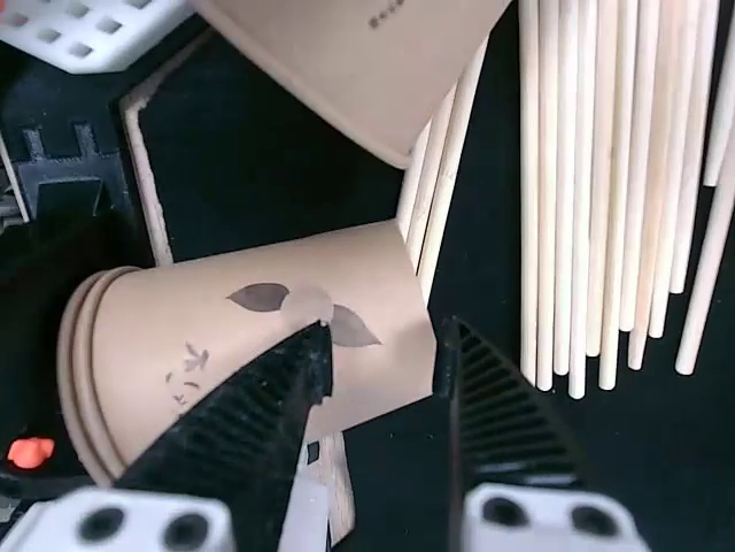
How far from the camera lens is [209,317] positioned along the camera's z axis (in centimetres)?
14.4

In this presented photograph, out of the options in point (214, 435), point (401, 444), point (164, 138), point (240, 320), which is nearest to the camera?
point (214, 435)

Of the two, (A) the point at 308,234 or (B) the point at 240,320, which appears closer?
(B) the point at 240,320

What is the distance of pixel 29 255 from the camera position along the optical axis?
0.456 ft

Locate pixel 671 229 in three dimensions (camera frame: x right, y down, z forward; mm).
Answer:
(107, -13, 180)

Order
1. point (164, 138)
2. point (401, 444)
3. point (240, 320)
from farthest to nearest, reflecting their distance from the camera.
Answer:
1. point (401, 444)
2. point (164, 138)
3. point (240, 320)

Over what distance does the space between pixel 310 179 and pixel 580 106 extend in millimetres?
89

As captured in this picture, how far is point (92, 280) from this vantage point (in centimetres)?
15.4

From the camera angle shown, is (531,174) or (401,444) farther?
(401,444)

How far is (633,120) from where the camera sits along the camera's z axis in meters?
0.166

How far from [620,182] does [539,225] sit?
0.095ft

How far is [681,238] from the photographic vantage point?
0.596ft

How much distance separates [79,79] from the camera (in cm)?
16.1

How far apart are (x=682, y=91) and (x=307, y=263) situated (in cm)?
12.8

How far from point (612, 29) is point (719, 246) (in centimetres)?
8.5

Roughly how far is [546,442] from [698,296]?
134mm

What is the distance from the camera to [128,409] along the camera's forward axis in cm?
14.2

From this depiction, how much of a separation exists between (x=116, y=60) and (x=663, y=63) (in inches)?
6.45

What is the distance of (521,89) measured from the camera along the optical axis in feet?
0.535

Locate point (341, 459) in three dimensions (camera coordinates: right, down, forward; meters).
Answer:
(-0.008, 0.080, 0.219)

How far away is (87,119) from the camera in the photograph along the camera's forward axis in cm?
16.5

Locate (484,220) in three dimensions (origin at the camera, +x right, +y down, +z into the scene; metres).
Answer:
(0.042, -0.016, 0.180)
